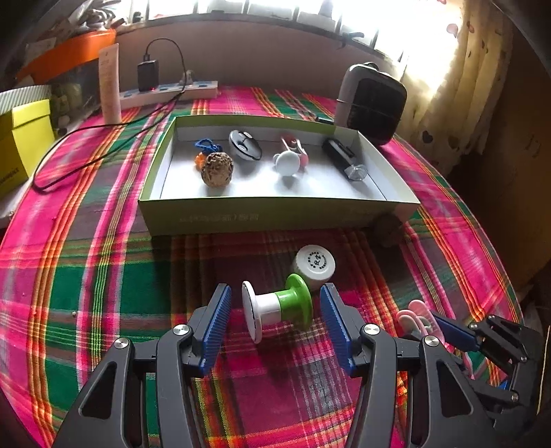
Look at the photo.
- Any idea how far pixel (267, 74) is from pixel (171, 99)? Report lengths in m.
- Approximately 0.309 metres.
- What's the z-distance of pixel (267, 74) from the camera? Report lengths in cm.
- 48.1 centimetres or so.
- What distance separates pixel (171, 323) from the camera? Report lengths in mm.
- Pixel (171, 323) sits about 108 millimetres away.
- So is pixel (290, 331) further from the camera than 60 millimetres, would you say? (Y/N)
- Y
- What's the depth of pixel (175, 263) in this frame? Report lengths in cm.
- 13.2 centimetres from the camera.
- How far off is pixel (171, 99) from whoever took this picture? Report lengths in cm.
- Looks like 31.8 centimetres.
